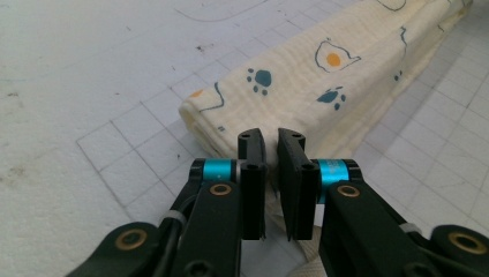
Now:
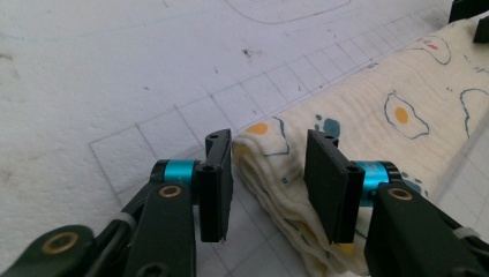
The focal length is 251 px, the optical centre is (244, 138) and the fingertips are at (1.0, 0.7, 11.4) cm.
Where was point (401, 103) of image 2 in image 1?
[335, 49]
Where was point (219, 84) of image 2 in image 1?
[177, 78]
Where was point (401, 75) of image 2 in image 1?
[339, 24]
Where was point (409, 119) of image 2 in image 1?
[342, 62]
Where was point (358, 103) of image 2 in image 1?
[289, 53]
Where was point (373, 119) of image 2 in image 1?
[303, 66]
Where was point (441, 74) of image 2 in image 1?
[388, 20]
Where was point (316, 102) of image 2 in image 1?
[251, 60]
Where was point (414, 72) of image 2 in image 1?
[355, 19]
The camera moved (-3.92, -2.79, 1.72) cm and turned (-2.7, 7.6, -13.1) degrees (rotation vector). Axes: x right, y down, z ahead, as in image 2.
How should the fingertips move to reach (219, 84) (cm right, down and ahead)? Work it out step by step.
Match in image 1: (177, 78)
Lens distortion: small
Corrected for the turn = (177, 78) rotated by (2.7, -7.6, 13.1) degrees = (157, 44)
Disparity in x = 157 - 219 = -62 px
Pixels from centre = 157 - 244 = -87 px
Depth = (focal length * move right - pixels from centre * move ahead) / disparity = (251 * (-3.92) - (-87) * 1.72) / (-62) = (-983.92 - (-149.64)) / (-62) = -834.28 / (-62) = 13.5 cm
Right of the camera = (x - centre x) * depth / focal length = (219 - 244) * 13.5 / 251 = -1.3 cm
Down from the camera = (y - centre y) * depth / focal length = (84 - 138) * 13.5 / 251 = -2.9 cm
From the fingertips = (right, down, depth) - fingertips = (-1.3, -2.9, 13.5) - (1.0, 0.7, 11.4) = (-2.3, -3.6, 2.1) cm
Is that point where the fingertips would close? no
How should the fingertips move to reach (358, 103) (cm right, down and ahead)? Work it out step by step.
Match in image 1: (289, 53)
Lens distortion: small
Corrected for the turn = (289, 53) rotated by (2.7, -7.6, 13.1) degrees = (275, 50)
Disparity in x = 275 - 358 = -83 px
Pixels from centre = 275 - 244 = 31 px
Depth = (focal length * move right - pixels from centre * move ahead) / disparity = (251 * (-3.92) - 31 * 1.72) / (-83) = (-983.92 - 53.32) / (-83) = -1037.24 / (-83) = 12.5 cm
Right of the camera = (x - centre x) * depth / focal length = (358 - 244) * 12.5 / 251 = 5.7 cm
Down from the camera = (y - centre y) * depth / focal length = (103 - 138) * 12.5 / 251 = -1.7 cm
From the fingertips = (right, down, depth) - fingertips = (5.7, -1.7, 12.5) - (1.0, 0.7, 11.4) = (4.7, -2.4, 1.1) cm
Is that point where the fingertips would close? no
